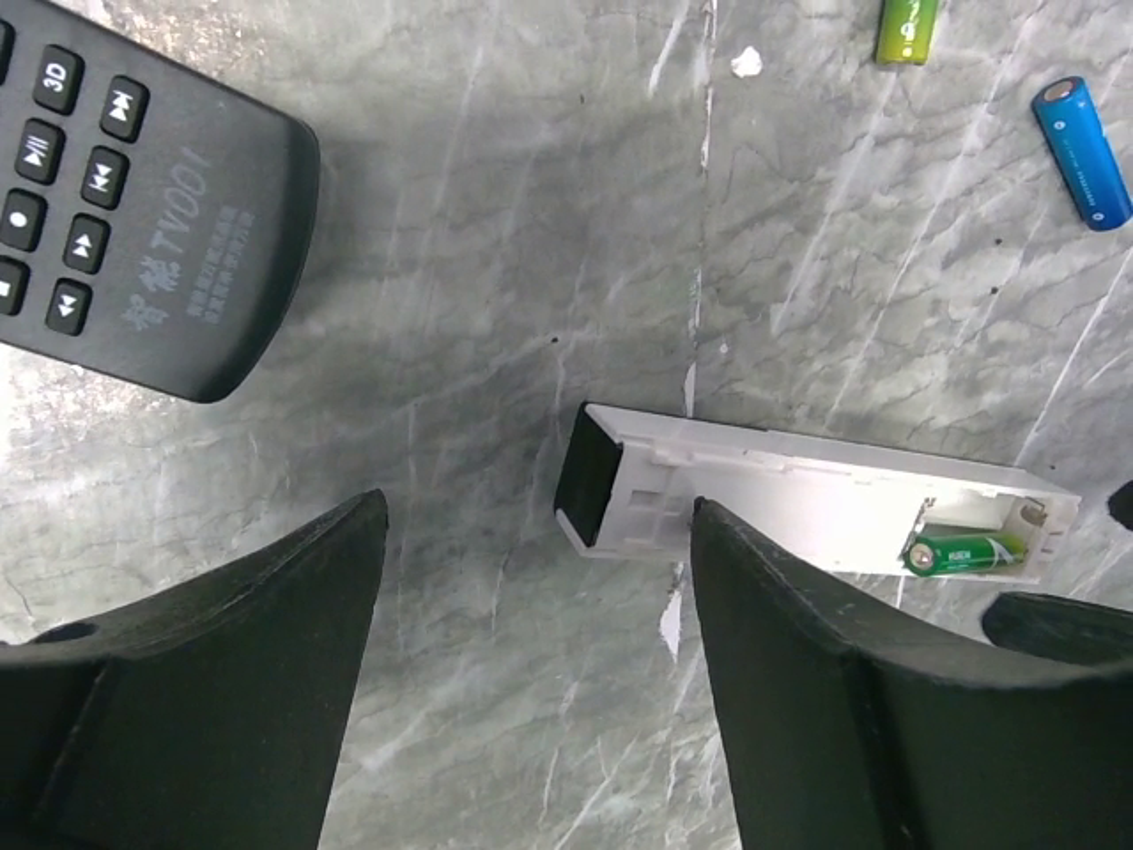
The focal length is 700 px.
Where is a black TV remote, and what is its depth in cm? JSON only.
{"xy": [160, 193], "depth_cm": 9.8}
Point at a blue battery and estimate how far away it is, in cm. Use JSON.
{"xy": [1064, 105], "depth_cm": 16.2}
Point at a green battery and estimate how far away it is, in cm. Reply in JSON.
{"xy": [965, 553], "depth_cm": 17.9}
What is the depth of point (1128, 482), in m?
0.215
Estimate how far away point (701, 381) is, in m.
0.168
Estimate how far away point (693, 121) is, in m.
0.144
